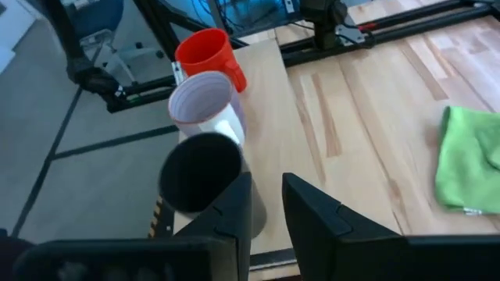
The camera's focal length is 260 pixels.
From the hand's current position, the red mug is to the left.
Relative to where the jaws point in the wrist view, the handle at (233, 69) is 0.8 in up.
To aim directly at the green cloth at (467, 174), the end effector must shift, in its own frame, down.
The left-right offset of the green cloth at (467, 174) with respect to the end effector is 13.1 in right.
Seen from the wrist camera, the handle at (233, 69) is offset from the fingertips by 1.4 in left.
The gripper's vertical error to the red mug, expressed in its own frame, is 1.8 in up.
